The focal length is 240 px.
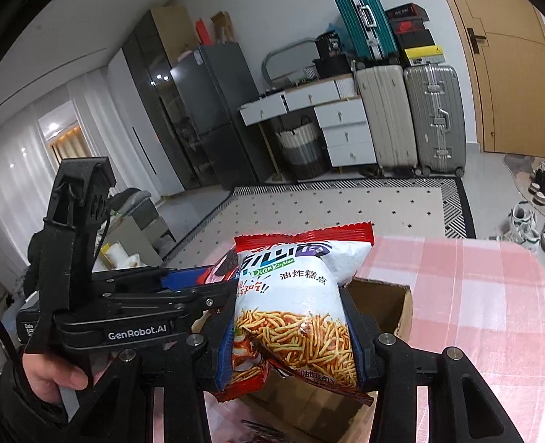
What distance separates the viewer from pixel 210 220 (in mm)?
2218

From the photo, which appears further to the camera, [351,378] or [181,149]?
[181,149]

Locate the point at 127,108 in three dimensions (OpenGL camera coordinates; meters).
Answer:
(-2.277, 1.785, -2.818)

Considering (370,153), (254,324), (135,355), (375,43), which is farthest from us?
(370,153)

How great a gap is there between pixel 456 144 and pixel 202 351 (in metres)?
1.887

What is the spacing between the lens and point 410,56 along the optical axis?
1143mm

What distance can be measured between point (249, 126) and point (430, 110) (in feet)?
5.403

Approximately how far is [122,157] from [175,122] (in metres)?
1.303

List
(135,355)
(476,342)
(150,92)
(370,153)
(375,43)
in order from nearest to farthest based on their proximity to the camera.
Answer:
1. (135,355)
2. (476,342)
3. (375,43)
4. (370,153)
5. (150,92)

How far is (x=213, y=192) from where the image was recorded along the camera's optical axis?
285.9 cm

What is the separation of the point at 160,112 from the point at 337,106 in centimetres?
233.8

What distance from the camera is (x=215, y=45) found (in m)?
1.807

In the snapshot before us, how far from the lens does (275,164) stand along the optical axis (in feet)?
7.610

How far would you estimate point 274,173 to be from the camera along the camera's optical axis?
8.140ft

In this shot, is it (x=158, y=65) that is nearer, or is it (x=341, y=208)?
(x=341, y=208)

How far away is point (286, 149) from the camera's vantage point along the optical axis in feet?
6.806

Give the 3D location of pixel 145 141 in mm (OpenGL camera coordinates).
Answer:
(-1948, 1235, -3062)

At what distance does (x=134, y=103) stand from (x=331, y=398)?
385.3cm

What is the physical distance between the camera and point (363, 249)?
4.43 inches

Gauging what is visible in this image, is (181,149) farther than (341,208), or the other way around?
(181,149)

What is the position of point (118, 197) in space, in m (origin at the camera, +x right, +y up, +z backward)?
(-1.397, 0.237, -1.789)

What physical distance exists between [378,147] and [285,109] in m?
0.819

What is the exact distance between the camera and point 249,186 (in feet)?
8.301
